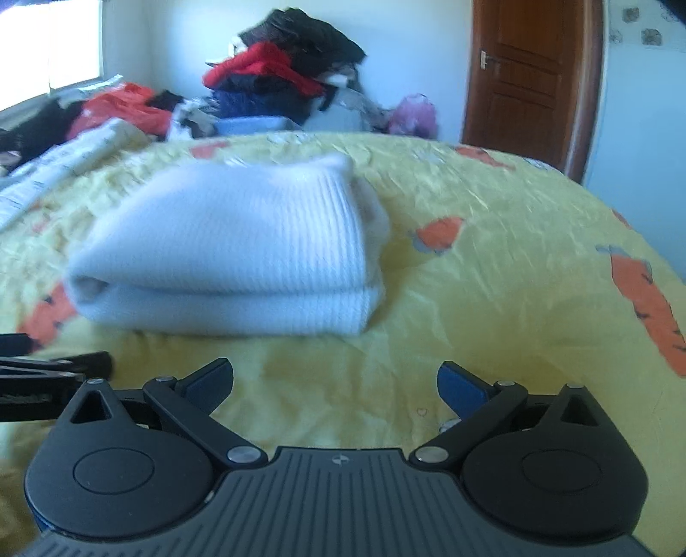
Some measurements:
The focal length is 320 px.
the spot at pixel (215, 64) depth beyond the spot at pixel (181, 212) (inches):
54.4
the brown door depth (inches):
60.9
